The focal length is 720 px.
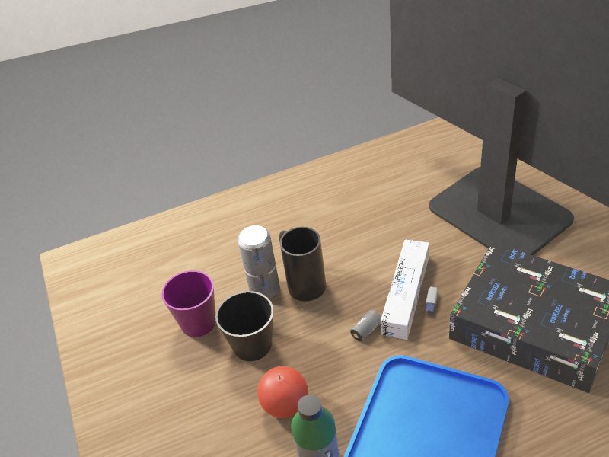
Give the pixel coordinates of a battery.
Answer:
(365, 325)

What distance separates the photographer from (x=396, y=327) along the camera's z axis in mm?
1126

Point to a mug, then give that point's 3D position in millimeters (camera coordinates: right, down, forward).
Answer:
(304, 266), at (1, 61, 1162)

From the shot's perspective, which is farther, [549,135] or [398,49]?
[398,49]

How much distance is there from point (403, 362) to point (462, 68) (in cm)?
49.6

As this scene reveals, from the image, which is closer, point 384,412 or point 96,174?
point 384,412

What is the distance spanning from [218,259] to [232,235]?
0.207 ft

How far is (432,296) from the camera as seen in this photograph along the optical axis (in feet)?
3.88

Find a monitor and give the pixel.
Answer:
[511,103]

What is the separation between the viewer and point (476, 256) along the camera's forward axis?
125.5 centimetres

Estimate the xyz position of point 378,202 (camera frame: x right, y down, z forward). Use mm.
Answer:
(142, -50, 1382)

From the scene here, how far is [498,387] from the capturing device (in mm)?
1052

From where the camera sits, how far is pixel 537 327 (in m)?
1.06

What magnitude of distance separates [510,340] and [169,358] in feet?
1.75

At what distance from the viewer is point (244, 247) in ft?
3.75

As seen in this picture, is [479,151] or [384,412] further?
[479,151]

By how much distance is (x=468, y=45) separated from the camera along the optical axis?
116.5cm

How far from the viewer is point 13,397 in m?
1.96

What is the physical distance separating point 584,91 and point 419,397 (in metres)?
0.50

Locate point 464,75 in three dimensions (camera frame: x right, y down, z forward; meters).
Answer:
(0.268, -0.256, 1.208)

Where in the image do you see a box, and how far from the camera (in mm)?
(535,315), 1073 mm
